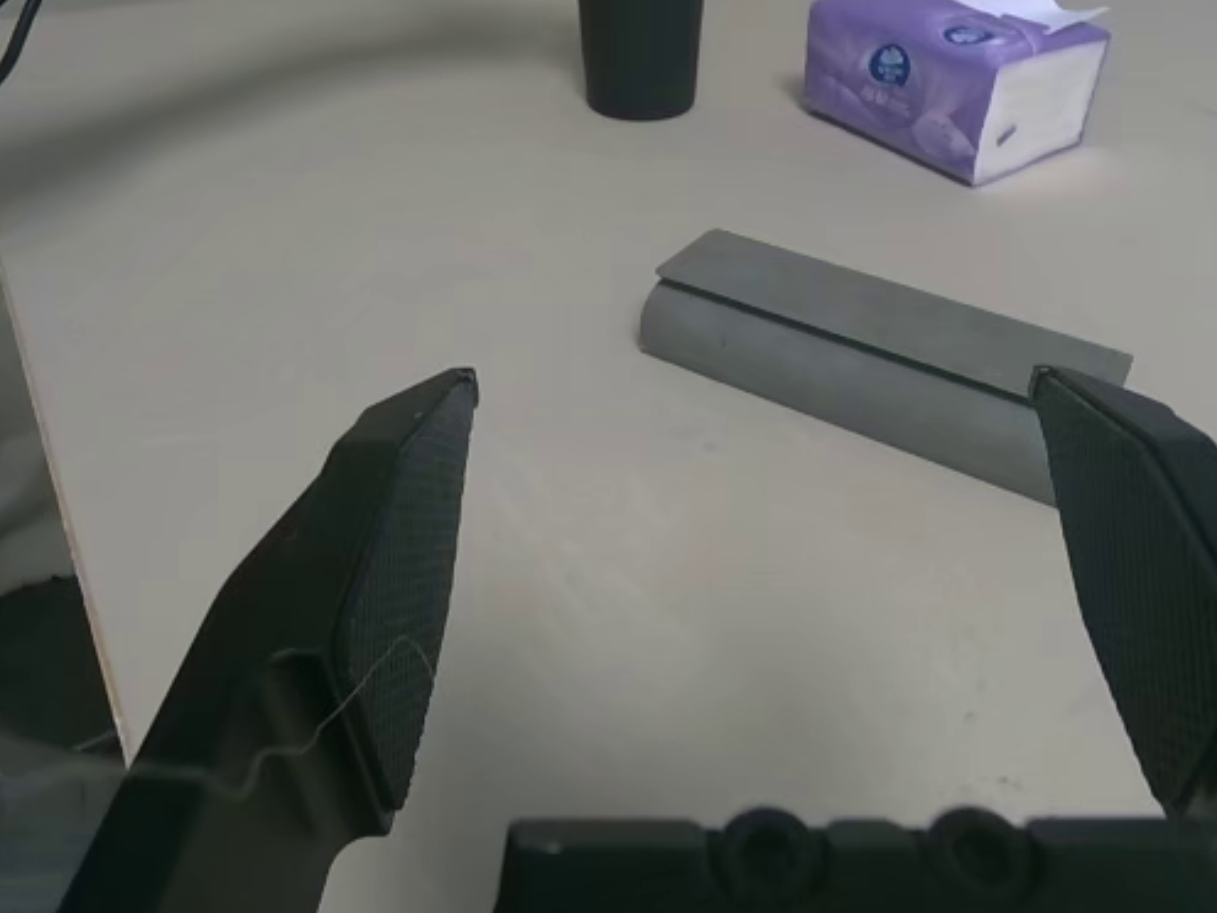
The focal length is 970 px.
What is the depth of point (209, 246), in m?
0.410
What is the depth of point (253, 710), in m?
0.075
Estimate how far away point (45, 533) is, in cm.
121.0
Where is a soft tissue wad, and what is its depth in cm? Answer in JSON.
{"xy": [960, 67], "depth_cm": 45.4}
